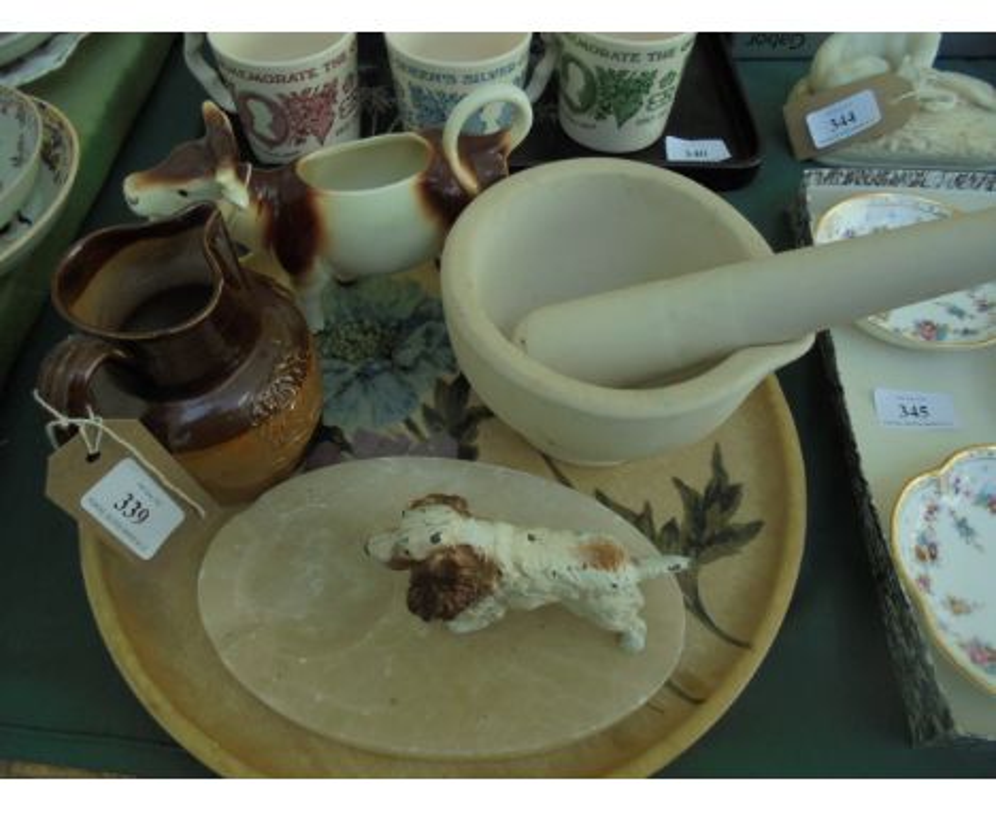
**Let me know the depth of the white animal figurine at x=511, y=571. Use inches.**
That's 16.0 in.

**Tell me the distance from the viewpoint to the round marble slab. Use inches.**
The round marble slab sits about 17.1 in away.

**Estimate the distance between the camera and the brown salt-glazed jug. Use inches.**
It's 16.1 in away.

**Measure the brown salt-glazed jug at x=186, y=350 to the round marble slab at x=399, y=658, straight line. Use inches.**
5.8 in

**what depth is the wooden tray at
Use inches.**
I'd estimate 19.0 in.

**Measure how much further back the spot at x=858, y=52 is relative to the spot at x=805, y=399. Use inches.**
Around 4.3 in, I think.

